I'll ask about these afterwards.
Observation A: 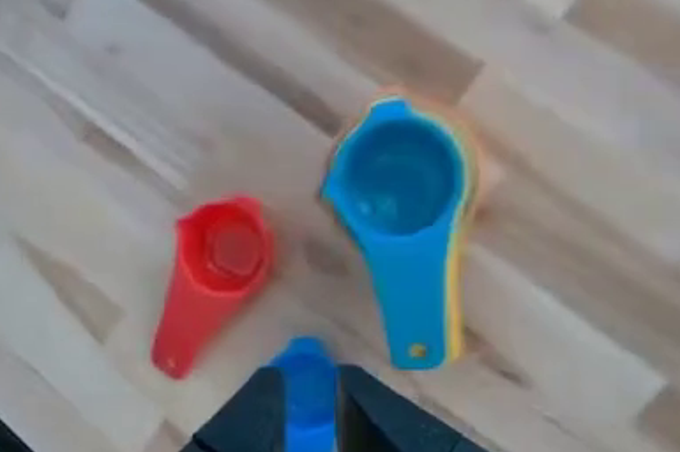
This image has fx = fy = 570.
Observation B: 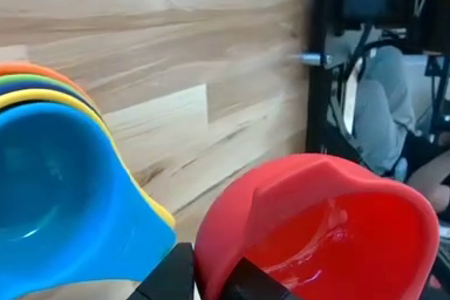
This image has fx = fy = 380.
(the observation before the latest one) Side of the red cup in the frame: left.
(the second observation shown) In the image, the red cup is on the right.
